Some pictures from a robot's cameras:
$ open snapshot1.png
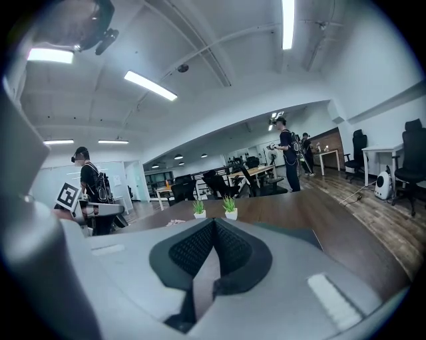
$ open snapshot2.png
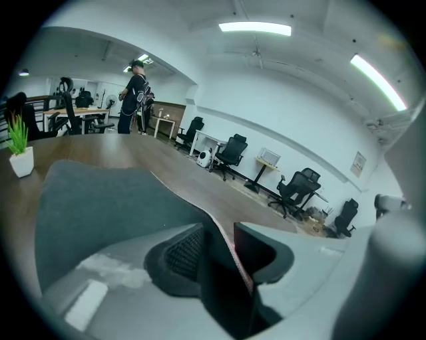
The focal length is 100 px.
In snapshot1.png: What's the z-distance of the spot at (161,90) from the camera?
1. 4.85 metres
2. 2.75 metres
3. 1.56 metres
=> 3. 1.56 metres
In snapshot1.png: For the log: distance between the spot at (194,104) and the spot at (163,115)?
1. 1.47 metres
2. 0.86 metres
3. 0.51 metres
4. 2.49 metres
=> 1. 1.47 metres
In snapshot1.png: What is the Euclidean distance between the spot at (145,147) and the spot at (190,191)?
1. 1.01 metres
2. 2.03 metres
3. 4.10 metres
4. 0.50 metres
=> 3. 4.10 metres
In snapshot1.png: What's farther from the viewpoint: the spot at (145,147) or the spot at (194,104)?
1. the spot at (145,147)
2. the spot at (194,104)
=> 1. the spot at (145,147)
